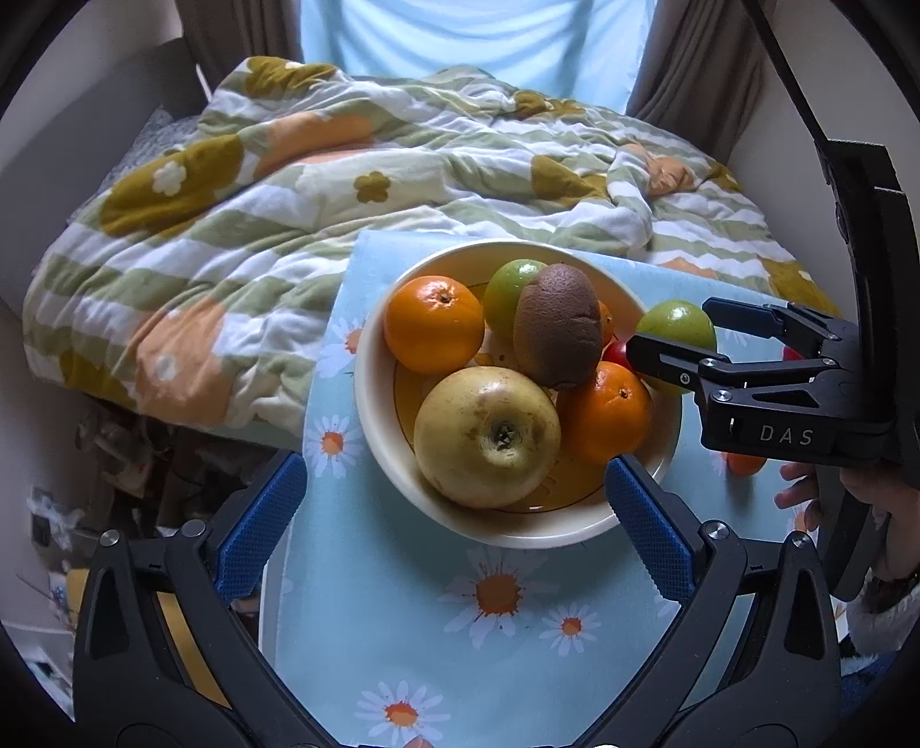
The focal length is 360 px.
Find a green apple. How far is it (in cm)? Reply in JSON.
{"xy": [503, 292], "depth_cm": 20.3}
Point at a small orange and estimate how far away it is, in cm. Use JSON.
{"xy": [432, 320], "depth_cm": 18.4}
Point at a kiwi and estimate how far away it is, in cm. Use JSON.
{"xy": [557, 317], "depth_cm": 16.1}
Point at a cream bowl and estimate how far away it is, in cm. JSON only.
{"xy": [388, 393], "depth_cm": 20.5}
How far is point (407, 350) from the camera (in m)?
0.189
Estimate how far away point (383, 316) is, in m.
0.208
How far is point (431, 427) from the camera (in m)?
0.153
